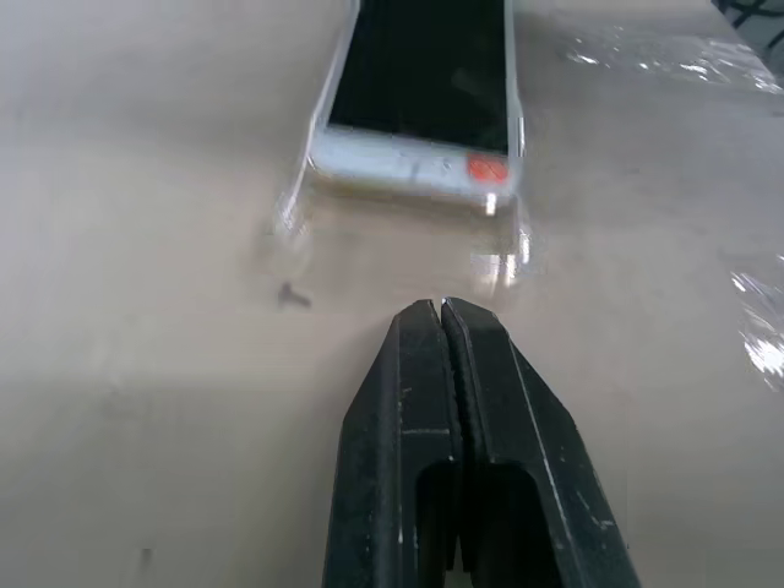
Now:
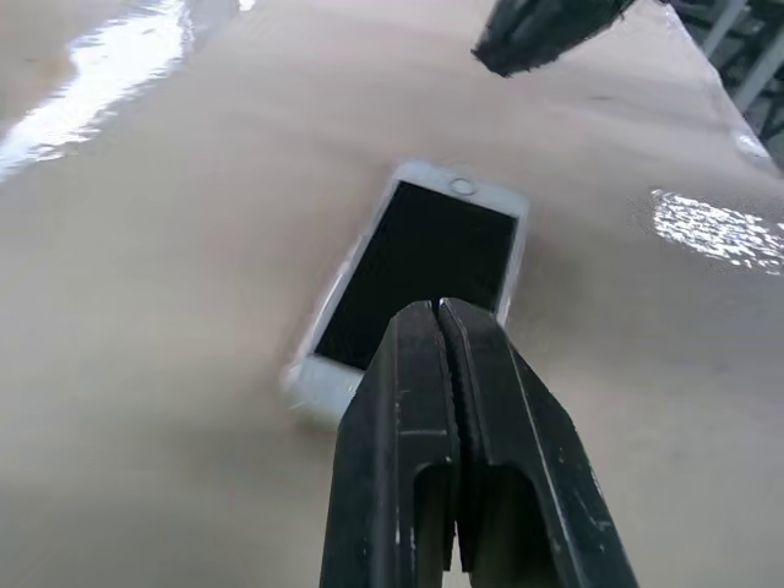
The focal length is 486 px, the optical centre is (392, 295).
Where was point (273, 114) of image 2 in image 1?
out of view
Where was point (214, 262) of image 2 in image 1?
out of view
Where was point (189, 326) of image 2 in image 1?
out of view
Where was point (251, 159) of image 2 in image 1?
out of view
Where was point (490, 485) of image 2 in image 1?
on the gripper
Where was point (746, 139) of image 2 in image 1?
out of view
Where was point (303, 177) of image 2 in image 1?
out of view
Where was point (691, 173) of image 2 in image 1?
out of view
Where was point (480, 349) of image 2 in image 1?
on the gripper
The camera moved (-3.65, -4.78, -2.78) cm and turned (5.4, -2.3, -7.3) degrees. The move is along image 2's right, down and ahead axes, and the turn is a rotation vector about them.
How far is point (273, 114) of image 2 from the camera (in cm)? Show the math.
Same point in image 1: out of view, so can't triangulate
Depth by eye ≈ 23.2 cm
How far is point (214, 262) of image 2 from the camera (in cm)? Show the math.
Same point in image 1: out of view, so can't triangulate
Depth by eye ≈ 16.5 cm
